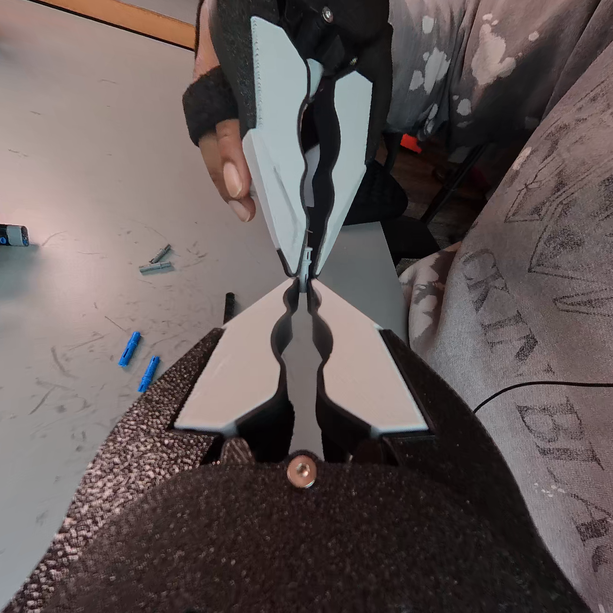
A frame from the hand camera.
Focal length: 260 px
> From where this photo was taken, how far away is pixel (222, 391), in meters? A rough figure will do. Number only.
0.07
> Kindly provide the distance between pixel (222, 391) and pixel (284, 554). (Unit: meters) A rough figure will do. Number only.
0.04
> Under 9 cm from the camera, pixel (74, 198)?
no
